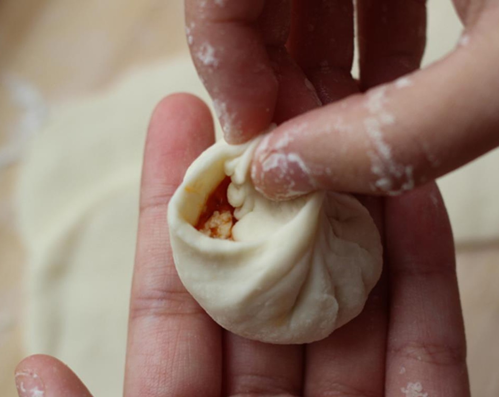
For my lab report, what is the width of the white dough @ (273, 254)? A rough figure will do.
=> 4 cm
Depth estimate for the white dough @ (273, 254), please. A rough figure will do.
=> 16 cm
